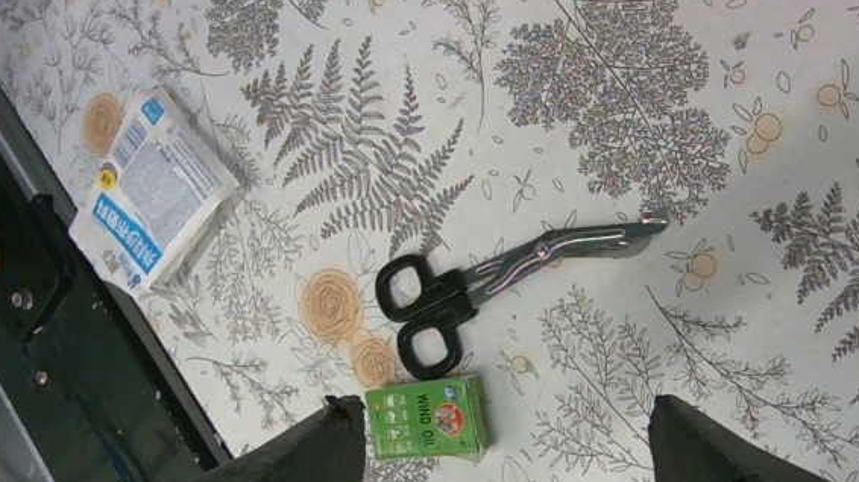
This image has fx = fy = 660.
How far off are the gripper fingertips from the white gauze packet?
12.4 inches
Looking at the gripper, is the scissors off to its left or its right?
left
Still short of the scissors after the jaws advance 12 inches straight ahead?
nope
